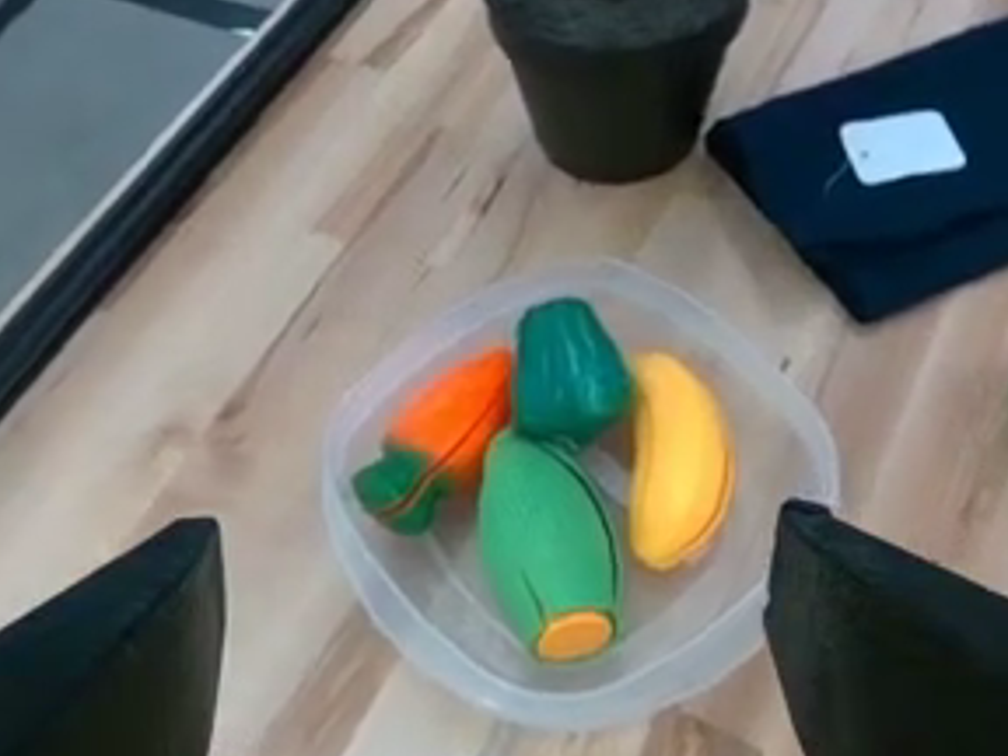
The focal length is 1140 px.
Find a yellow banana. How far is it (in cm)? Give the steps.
Location: (677, 463)
Endpoints: (632, 461), (734, 463)
Apparent size = sqrt((734 - 632)^2 + (463 - 461)^2) = 102 px
True size ≈ 3.8 cm
Depth = focal length * true size / apparent size = 1140 * 3.8 / 102 = 42.5 cm
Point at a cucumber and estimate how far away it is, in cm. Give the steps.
Location: (544, 547)
Endpoints: (508, 431), (585, 660)
Apparent size = sqrt((585 - 508)^2 + (660 - 431)^2) = 242 px
True size ≈ 9.0 cm
Depth = focal length * true size / apparent size = 1140 * 9.0 / 242 = 42.4 cm
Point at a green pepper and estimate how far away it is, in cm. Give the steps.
Location: (572, 372)
Endpoints: (572, 299), (572, 442)
Apparent size = 442 - 299 = 143 px
True size ≈ 5.7 cm
Depth = focal length * true size / apparent size = 1140 * 5.7 / 143 = 45.4 cm
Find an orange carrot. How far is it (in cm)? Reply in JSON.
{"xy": [442, 428], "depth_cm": 44.5}
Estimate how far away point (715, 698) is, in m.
0.407
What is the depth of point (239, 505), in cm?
48.5
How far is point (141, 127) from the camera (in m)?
1.920
